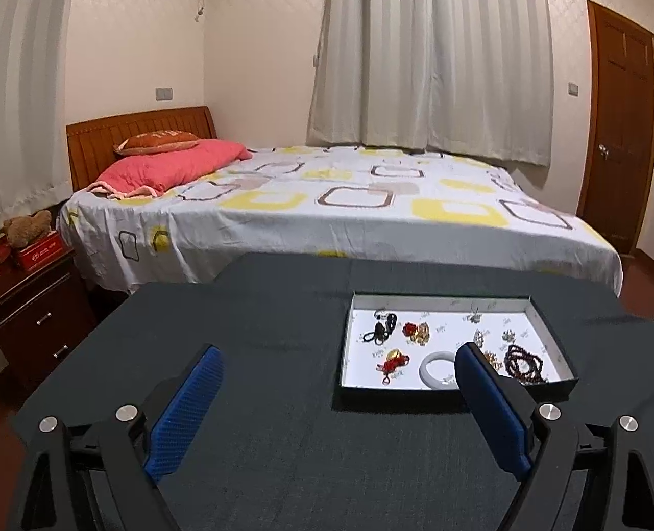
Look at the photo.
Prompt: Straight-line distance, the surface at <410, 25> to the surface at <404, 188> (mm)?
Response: 1384 mm

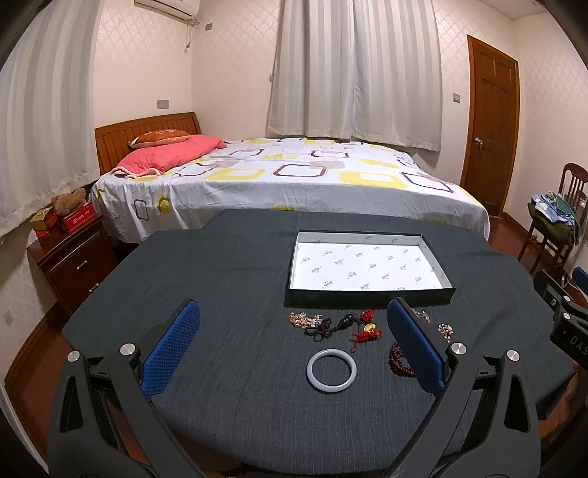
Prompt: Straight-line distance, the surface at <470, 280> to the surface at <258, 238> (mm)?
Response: 545 mm

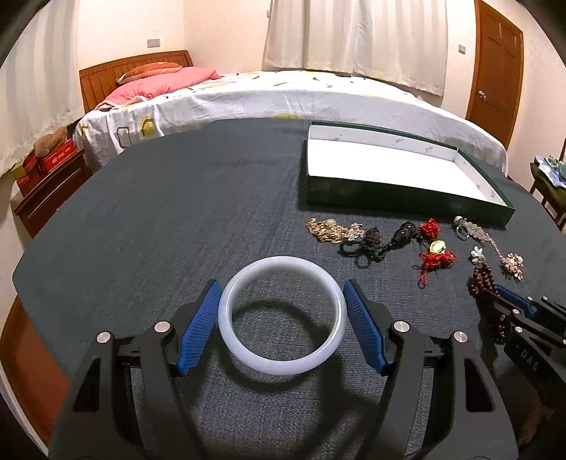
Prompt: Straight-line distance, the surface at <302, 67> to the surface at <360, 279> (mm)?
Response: 1998 mm

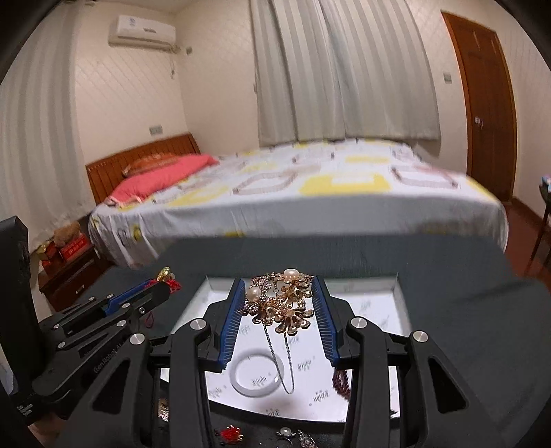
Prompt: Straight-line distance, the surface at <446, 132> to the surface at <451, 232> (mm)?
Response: 1649 mm

